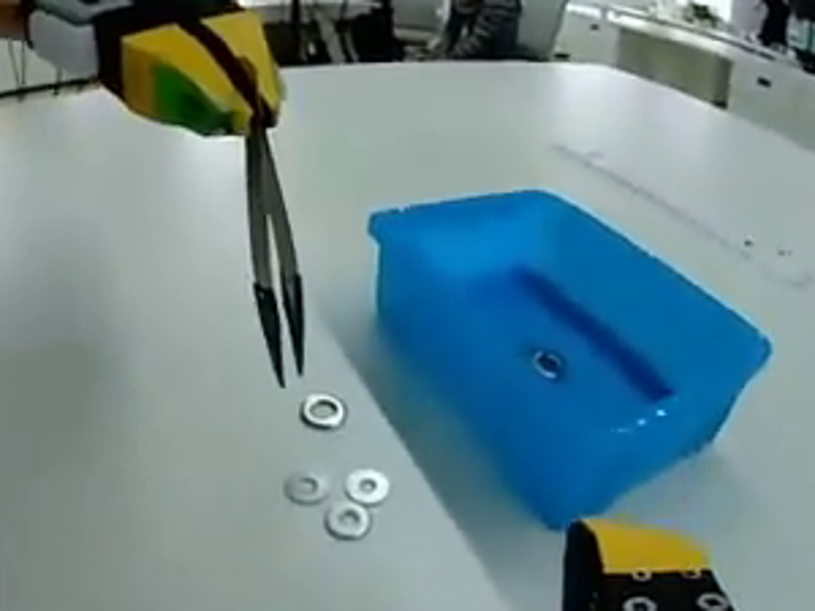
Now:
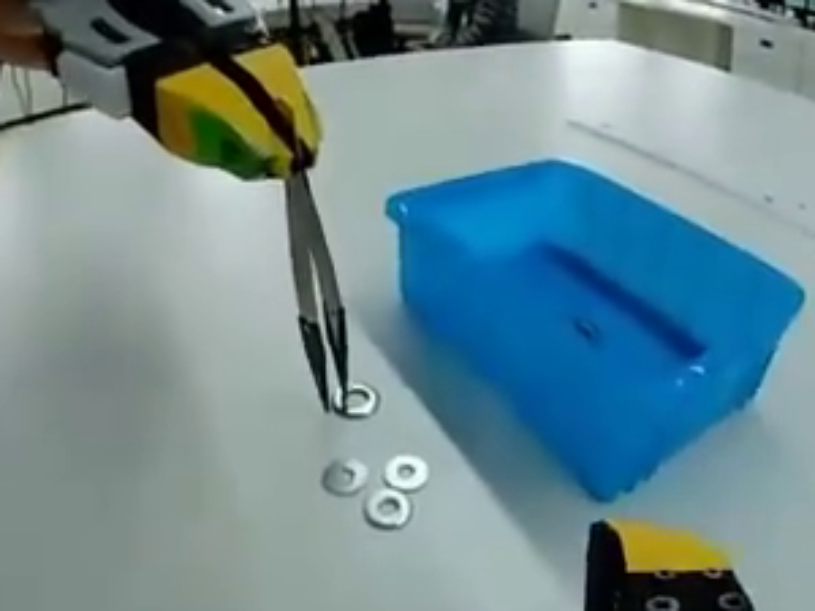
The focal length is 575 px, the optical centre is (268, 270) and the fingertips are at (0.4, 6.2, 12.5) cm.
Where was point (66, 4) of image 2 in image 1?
out of view
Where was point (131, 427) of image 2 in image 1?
[101, 419]
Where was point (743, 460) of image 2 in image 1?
[698, 502]
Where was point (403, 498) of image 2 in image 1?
[363, 511]
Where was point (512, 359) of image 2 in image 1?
[479, 386]
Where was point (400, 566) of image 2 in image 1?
[358, 578]
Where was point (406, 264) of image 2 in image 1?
[384, 282]
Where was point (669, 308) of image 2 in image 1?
[639, 347]
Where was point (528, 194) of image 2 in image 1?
[508, 222]
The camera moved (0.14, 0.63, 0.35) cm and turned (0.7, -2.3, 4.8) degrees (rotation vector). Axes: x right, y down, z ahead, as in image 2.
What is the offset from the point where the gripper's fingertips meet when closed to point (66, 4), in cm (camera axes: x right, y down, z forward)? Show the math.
Match in image 1: out of view, so can't triangulate
Depth ≈ 20.0 cm
Right of the camera ≈ -8.0 cm
Down from the camera ≈ -10.5 cm
From the fingertips = (right, down, depth) - fingertips = (-8.0, -10.5, 20.0) - (0.4, 6.2, 12.5) = (-8.4, -16.7, 7.5) cm
Would closing now pinch that exact spot? no
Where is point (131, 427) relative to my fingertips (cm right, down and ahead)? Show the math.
Match in image 1: (101, 419)
Lens distortion: too large to triangulate
Depth ≈ 22.5 cm
Right of the camera ≈ -5.6 cm
Down from the camera ≈ 6.5 cm
From the fingertips = (right, down, depth) - fingertips = (-5.6, 6.5, 22.5) - (0.4, 6.2, 12.5) = (-6.0, 0.3, 10.0) cm
Would closing now pinch that exact spot? no
